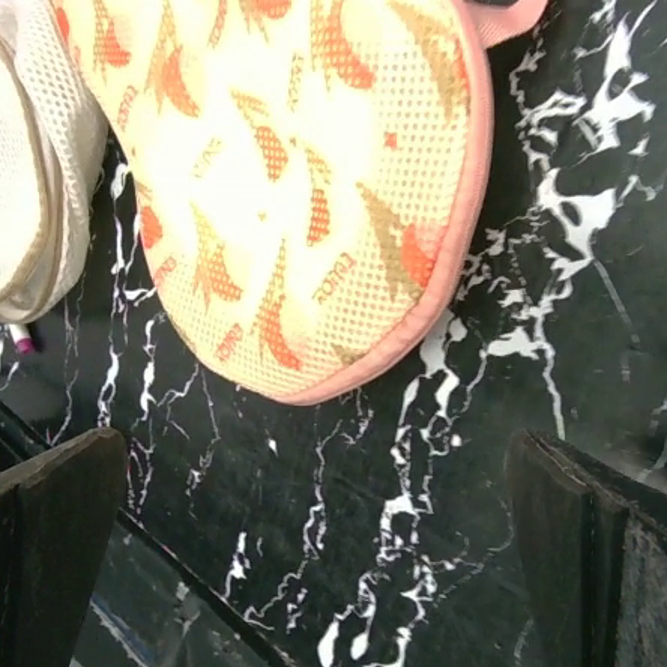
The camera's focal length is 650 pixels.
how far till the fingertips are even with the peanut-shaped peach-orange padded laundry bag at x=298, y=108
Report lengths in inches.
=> Estimated 5.5 inches.
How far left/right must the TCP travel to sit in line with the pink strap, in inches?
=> Estimate: 2.2 inches to the right.
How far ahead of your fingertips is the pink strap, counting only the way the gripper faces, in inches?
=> About 4.7 inches along the axis.
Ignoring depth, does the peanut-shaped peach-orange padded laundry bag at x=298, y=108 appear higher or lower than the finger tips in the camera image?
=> The peanut-shaped peach-orange padded laundry bag at x=298, y=108 is higher in the camera image.
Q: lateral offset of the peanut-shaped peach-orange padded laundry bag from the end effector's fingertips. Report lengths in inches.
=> Estimate: 0.3 inches to the left.
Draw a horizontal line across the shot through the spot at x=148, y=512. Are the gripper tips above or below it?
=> The gripper tips appear above the spot at x=148, y=512 in the shot.
